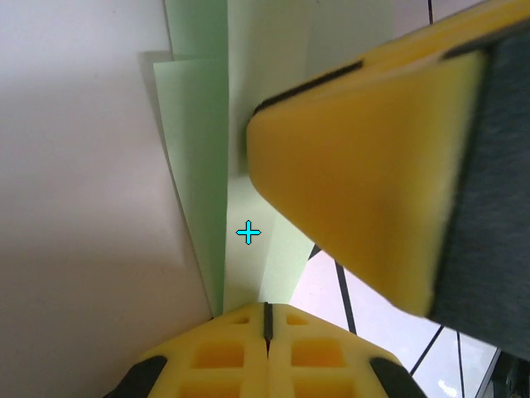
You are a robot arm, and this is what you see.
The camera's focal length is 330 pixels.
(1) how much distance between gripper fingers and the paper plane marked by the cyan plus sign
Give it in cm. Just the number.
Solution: 2.7
